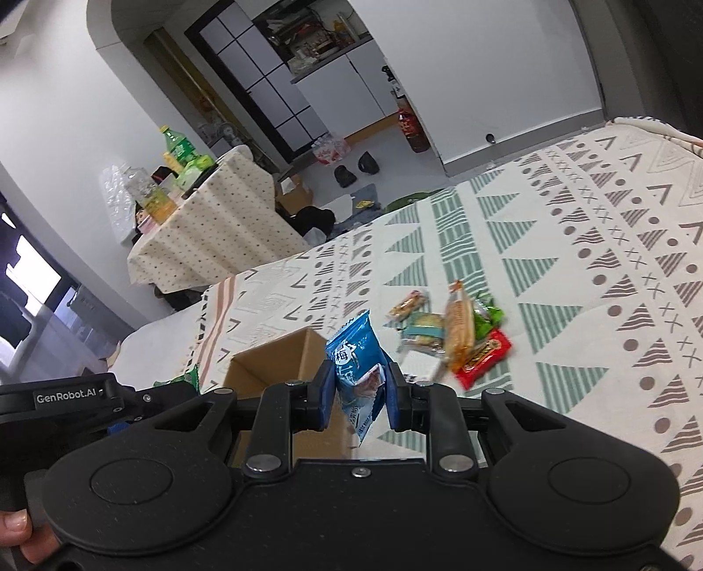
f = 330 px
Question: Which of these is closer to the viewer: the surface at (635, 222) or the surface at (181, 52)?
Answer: The surface at (635, 222).

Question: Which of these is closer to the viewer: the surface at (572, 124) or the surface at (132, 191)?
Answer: The surface at (132, 191).

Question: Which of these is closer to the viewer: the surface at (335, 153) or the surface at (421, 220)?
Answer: The surface at (421, 220).

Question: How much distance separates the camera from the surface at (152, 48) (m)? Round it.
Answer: 2.1 meters.

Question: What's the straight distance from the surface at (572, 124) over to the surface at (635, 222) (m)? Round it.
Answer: 1.3 meters.

